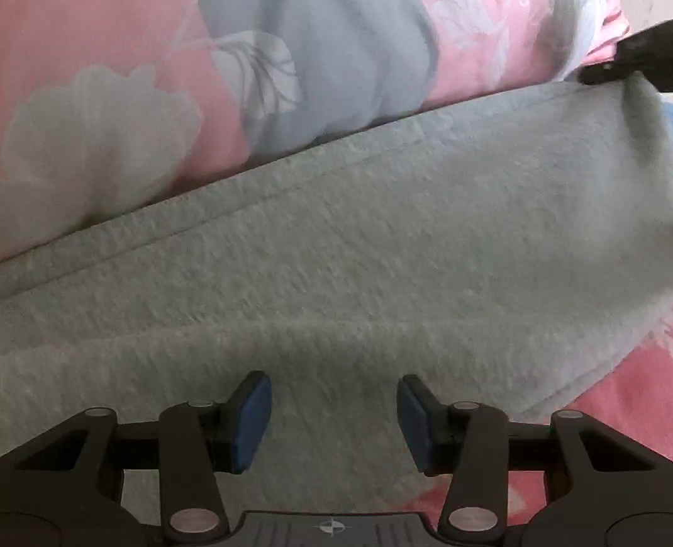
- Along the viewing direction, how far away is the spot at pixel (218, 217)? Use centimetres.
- About 19.9 centimetres
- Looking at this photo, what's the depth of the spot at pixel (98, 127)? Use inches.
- About 6.8 inches
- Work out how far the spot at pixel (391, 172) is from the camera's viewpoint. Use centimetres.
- About 22.7 centimetres
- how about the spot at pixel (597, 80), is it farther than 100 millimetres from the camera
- Yes
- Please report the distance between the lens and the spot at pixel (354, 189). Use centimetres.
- About 21.6 centimetres
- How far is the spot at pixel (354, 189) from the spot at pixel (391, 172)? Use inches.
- About 0.9 inches
